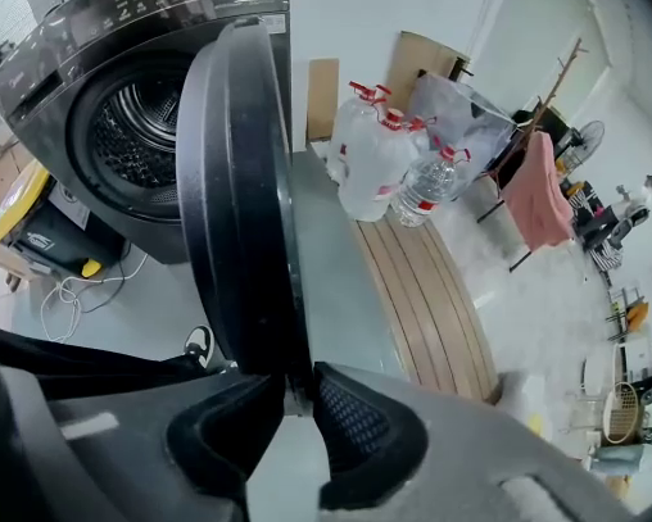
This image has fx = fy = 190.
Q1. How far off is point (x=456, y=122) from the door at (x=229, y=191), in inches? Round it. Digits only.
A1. 52

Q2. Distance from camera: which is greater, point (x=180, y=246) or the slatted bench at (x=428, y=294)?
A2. slatted bench at (x=428, y=294)

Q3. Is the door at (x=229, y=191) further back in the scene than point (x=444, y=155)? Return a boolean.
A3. false

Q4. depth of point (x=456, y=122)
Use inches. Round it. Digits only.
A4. 34

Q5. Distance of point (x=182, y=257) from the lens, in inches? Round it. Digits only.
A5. 26

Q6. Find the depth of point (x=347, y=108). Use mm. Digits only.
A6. 773

